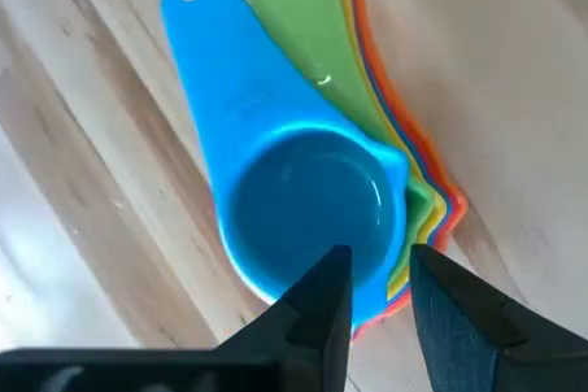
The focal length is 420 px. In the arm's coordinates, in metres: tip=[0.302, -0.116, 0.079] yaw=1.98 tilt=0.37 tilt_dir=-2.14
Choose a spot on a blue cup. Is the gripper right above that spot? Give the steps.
Blue cup: pixel (305, 208)
Spot straight below the gripper: (395, 249)
Offset right in the image: about -0.031 m
Offset up in the image: about 0.011 m
Image right, in the arm's axes = (cos(yaw), sin(yaw)) = (cos(1.98), sin(1.98)) = (-0.398, 0.917)
Image up, in the arm's axes = (-sin(yaw), cos(yaw)) = (-0.917, -0.398)
Move = offset right * image right + offset up * image up = -0.031 * (-0.398, 0.917) + 0.011 * (-0.917, -0.398) = (0.002, -0.033) m
Target = tip + move = (0.302, -0.116) + (0.002, -0.033) = (0.304, -0.149) m
Distance to move = sqrt(0.002^2 + (-0.033)^2) = 0.033 m
Lined up (within 0.02 m)? 0.033 >= 0.02, so no
